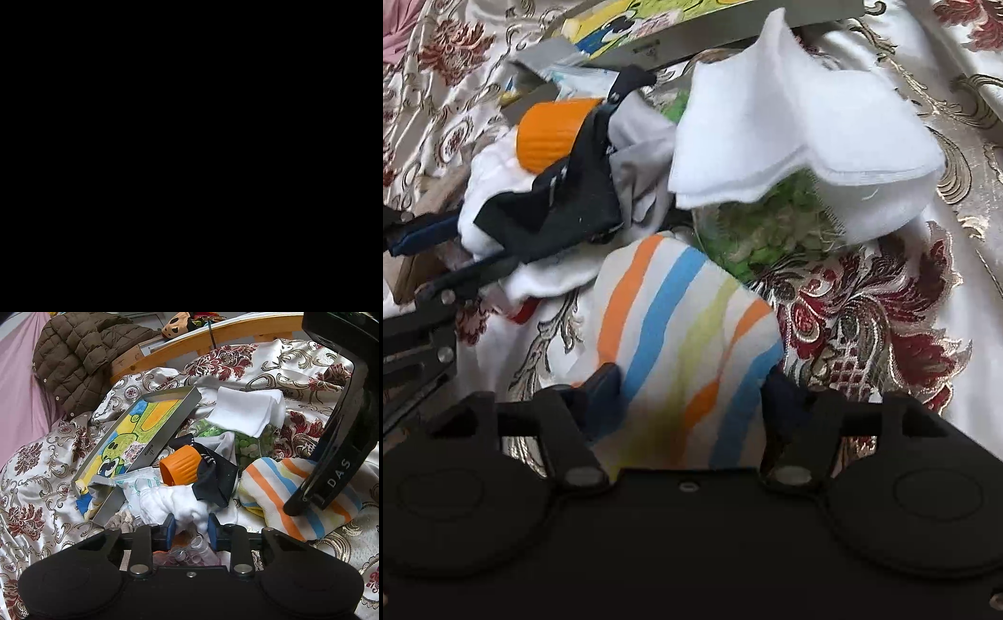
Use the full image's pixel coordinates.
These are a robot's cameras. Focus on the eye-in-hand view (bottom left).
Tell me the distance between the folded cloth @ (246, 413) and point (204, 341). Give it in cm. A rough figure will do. I'd say 42 centimetres.
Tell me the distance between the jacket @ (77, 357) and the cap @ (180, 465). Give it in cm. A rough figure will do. I'd say 88 centimetres.
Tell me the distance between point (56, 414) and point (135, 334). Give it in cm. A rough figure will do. I'd say 71 centimetres.
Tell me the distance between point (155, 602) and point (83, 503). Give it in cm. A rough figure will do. I'd say 36 centimetres.
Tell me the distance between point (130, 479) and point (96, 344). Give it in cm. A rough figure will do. I'd say 72 centimetres.
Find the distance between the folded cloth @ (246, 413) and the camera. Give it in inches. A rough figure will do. I'd estimate 8 inches.
